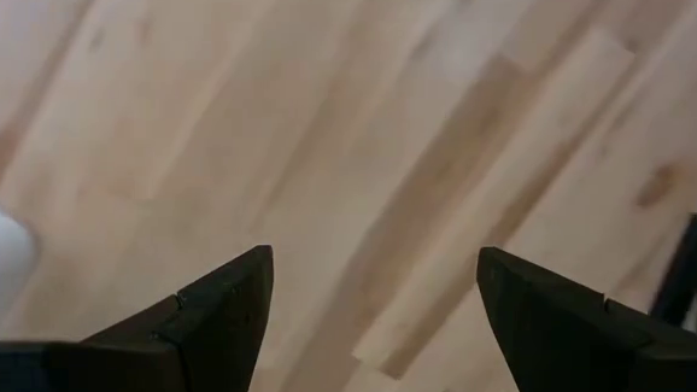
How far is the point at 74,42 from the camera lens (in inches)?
9.53

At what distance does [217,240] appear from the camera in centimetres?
26.9

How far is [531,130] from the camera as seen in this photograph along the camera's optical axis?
0.890 feet

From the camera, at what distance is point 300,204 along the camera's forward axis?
0.269 metres

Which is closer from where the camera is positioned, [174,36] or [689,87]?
[174,36]

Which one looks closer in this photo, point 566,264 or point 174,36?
point 174,36

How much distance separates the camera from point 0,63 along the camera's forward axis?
0.241 metres

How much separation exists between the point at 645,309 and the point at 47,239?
44.1 centimetres

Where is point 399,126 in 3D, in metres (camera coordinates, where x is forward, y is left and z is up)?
(0.265, -0.034, 0.047)

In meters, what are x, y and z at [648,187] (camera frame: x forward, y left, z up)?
(0.284, -0.217, 0.006)

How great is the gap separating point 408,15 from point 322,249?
16.5cm

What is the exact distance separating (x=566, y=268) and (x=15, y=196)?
1.278ft

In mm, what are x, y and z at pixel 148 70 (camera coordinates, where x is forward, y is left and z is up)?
(248, 128, 80)

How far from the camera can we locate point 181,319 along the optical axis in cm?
6.6

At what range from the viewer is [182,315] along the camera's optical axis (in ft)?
0.219

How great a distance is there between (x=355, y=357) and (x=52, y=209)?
0.236 metres

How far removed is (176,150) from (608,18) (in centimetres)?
30.0

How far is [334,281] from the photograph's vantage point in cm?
27.9

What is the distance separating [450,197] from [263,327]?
8.03 inches

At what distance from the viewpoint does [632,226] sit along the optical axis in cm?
28.8
